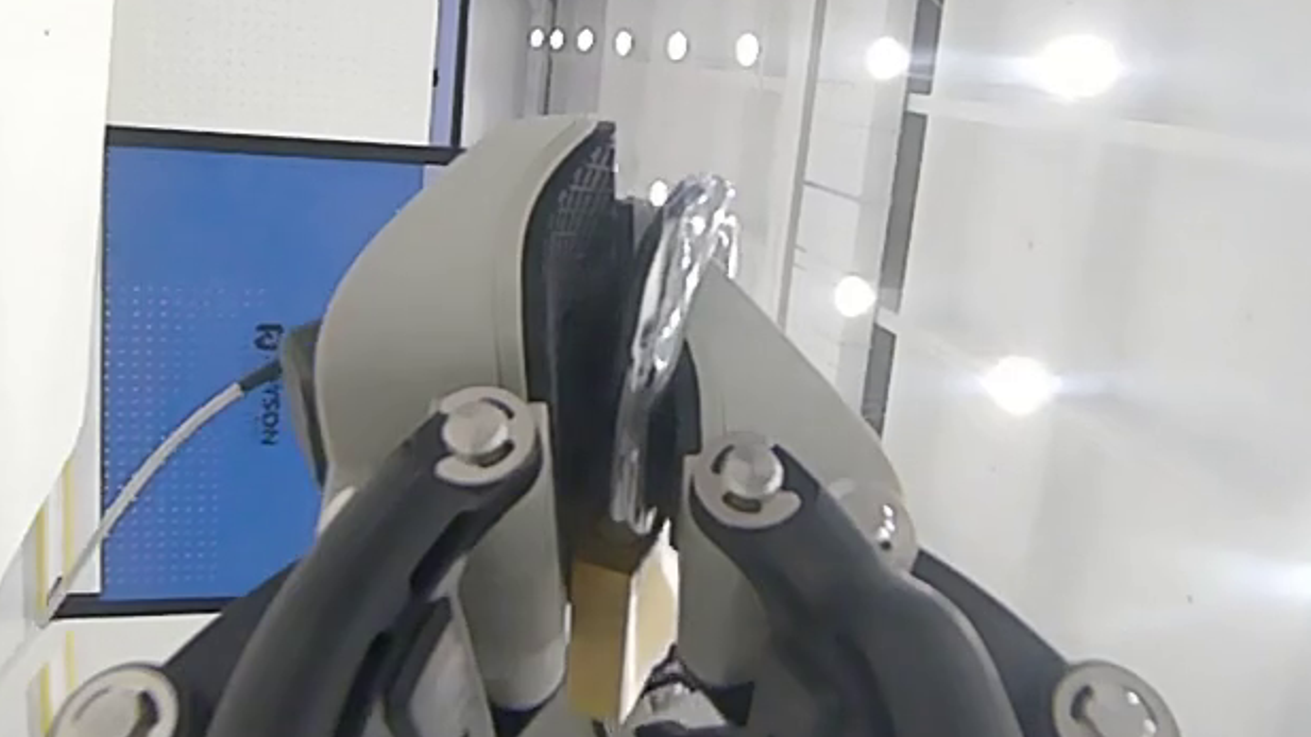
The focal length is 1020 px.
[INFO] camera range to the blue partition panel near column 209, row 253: 2822 millimetres
